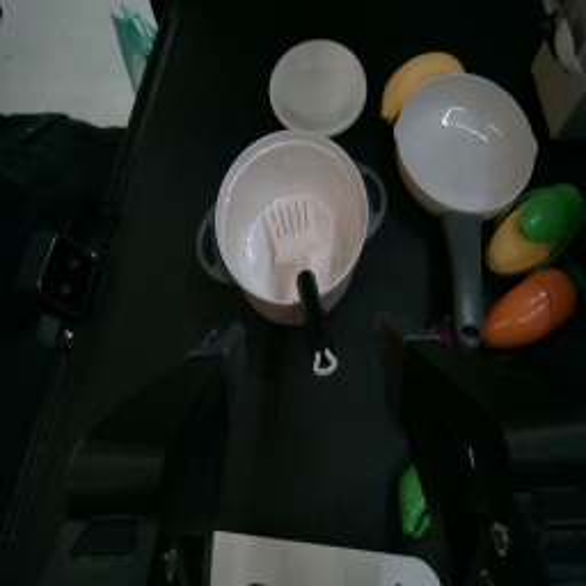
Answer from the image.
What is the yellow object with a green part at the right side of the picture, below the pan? A toy ear of corn
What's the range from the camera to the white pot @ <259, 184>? about 0.313 m
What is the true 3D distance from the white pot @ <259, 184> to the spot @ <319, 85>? about 0.143 m
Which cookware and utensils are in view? There is a white pot with two handles, a white pan with a grey handle, and a slotted spatula.
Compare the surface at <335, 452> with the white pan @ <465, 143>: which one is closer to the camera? the surface at <335, 452>
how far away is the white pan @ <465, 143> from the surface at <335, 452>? about 0.256 m
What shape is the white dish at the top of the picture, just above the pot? The white dish is round.
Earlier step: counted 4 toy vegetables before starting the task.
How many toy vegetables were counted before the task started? 4 toy vegetables were counted before the task started.
